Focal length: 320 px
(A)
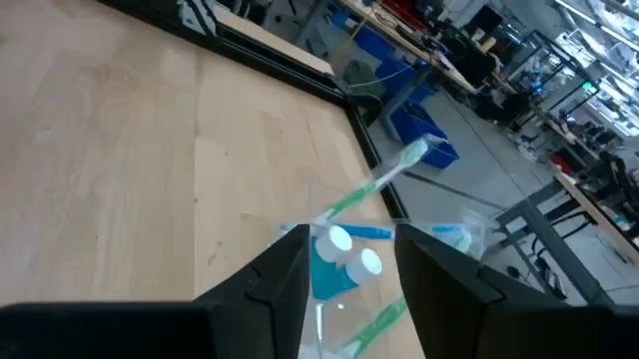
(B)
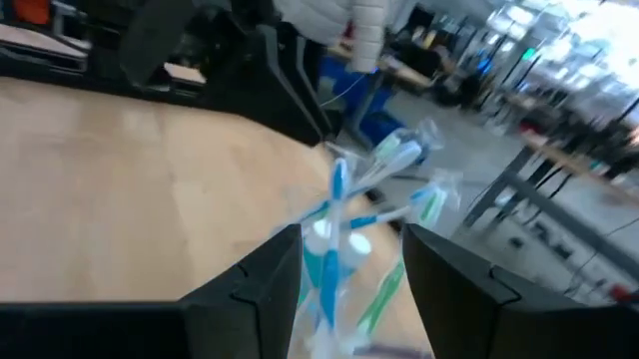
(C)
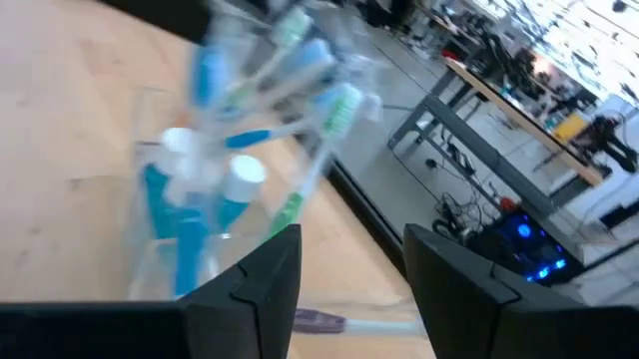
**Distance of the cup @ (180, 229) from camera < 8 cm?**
No.

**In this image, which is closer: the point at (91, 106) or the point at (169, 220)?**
point at (169, 220)

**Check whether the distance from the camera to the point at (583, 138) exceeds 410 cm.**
No.

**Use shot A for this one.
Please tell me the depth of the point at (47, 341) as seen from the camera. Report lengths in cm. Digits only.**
3.6

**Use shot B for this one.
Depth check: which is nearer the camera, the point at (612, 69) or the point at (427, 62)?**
point at (427, 62)

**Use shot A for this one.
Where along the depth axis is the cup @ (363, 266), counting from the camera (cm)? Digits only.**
24.8

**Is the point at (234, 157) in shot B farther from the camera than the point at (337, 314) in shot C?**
Yes.

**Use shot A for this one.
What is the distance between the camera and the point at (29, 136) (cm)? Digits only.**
25.9

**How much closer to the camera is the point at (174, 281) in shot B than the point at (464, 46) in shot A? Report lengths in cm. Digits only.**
314.4

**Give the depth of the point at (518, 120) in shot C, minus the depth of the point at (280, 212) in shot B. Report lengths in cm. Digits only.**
164.6

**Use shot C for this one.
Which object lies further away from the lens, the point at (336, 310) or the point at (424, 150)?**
point at (424, 150)

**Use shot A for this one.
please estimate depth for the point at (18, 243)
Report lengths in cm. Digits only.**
21.1

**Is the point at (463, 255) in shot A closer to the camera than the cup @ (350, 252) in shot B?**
Yes.

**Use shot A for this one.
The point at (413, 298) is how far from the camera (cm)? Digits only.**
9.0

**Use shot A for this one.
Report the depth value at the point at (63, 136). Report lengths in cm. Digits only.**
27.6

